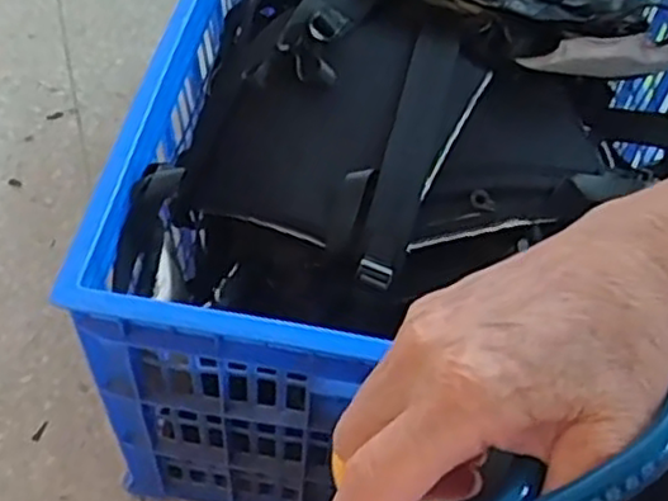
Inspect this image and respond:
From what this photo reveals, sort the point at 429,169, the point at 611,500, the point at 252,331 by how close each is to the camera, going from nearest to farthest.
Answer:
the point at 611,500 < the point at 252,331 < the point at 429,169

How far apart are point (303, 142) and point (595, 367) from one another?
70.9cm

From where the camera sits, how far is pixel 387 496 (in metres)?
0.232

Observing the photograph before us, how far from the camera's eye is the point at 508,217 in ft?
2.662

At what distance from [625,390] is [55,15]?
1672mm

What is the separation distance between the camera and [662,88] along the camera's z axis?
106.7 cm

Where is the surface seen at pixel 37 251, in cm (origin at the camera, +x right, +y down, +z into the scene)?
(-46.9, 0.1, 130.4)

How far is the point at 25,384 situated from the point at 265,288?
49.3 centimetres

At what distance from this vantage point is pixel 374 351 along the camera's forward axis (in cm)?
72.0

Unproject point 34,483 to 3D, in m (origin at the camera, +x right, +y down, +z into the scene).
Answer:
(-0.383, 0.297, 1.079)

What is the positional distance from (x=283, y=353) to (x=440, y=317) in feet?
1.600

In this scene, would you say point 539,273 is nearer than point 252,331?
Yes

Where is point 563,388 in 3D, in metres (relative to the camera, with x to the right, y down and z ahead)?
(0.063, 0.038, 0.234)

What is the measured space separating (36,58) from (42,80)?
0.223 feet

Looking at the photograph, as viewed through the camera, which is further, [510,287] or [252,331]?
[252,331]

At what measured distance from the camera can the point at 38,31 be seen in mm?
1656

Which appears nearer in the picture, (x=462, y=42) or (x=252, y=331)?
(x=252, y=331)

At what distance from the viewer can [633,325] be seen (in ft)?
0.798

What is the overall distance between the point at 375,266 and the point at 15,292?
0.715 meters

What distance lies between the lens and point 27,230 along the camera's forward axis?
1.333 metres

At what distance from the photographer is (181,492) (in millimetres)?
1072

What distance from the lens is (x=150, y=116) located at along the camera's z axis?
3.042 feet

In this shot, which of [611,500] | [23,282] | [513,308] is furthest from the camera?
[23,282]
